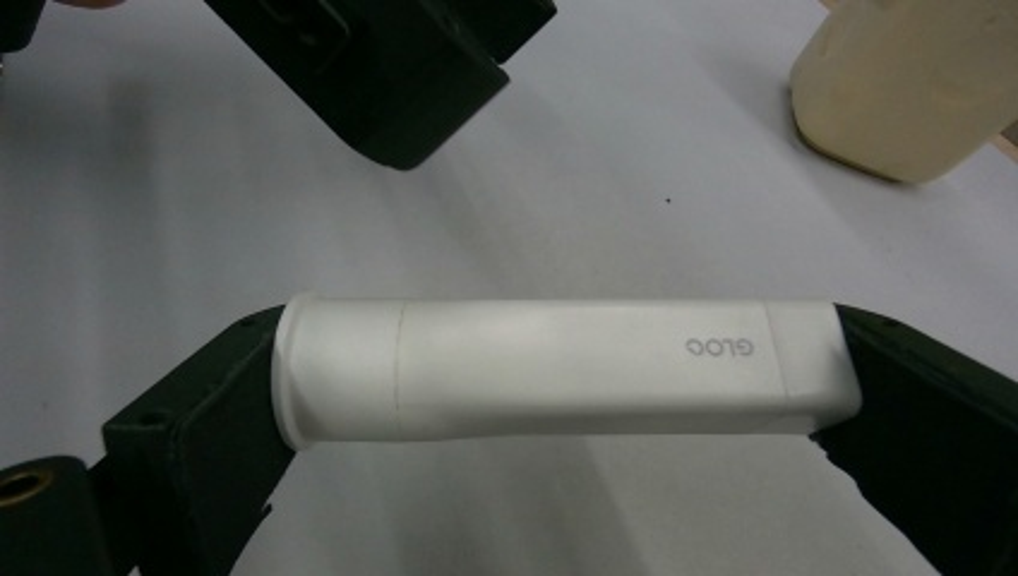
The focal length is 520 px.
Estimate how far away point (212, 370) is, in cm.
6.4
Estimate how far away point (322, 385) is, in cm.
7.0
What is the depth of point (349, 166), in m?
0.186
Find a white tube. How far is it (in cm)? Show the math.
Pixel: (397, 370)
Opposite edges: (274, 372), (847, 356)
Apparent size = sqrt((847 - 274)^2 + (372 - 356)^2) = 573 px
Physical size ≈ 7.9 cm
Distance from the camera = focal length * physical size / apparent size = 520 * 7.9 / 573 = 7.2 cm
